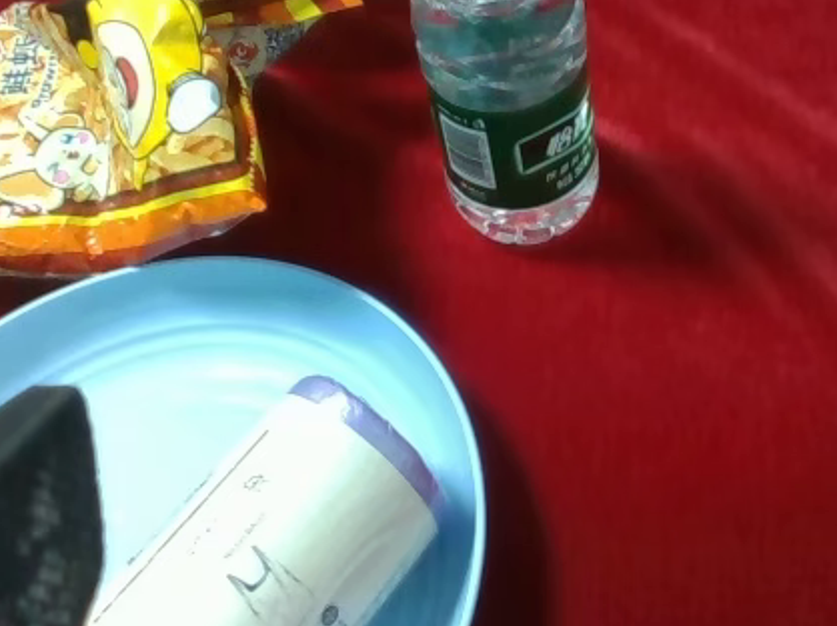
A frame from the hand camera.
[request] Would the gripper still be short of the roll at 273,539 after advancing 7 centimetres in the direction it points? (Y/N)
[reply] Y
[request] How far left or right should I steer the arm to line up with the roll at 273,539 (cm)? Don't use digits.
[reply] Seven centimetres left
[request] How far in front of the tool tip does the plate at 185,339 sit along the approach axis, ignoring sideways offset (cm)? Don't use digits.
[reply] Twenty-seven centimetres
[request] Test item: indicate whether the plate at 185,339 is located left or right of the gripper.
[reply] Left
